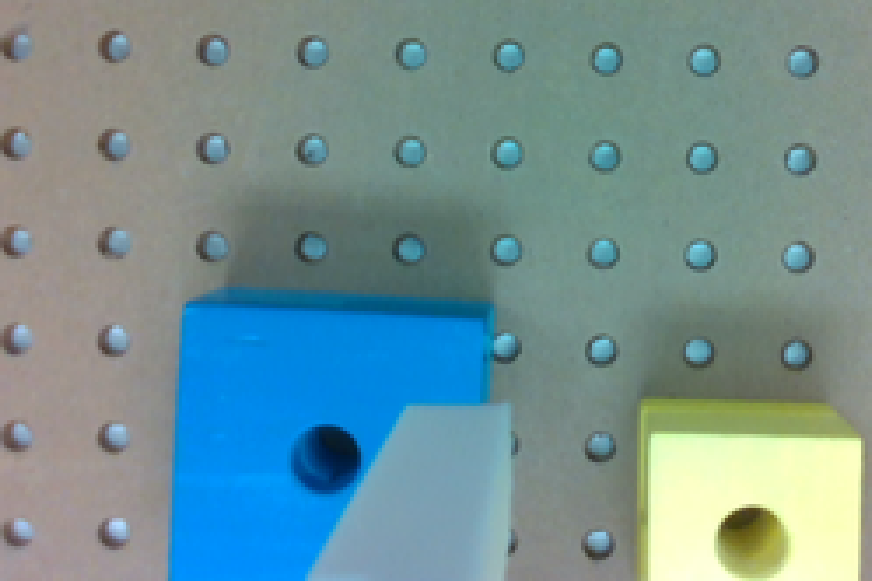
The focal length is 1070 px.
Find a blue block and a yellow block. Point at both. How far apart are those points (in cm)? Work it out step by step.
Blue block: pixel (299, 379), depth ≈ 24.5 cm
Yellow block: pixel (747, 484), depth ≈ 24.5 cm
Offset across the image ≈ 10.4 cm
Depth offset = 24.5 − 24.5 = 0.0 cm
Total distance = √(offset across the image² + depth offset²) = √(10.4² + 0.0²) = 10.4 cm
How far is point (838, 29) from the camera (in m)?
0.27
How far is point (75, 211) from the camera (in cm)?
27.4
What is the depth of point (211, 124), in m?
0.27
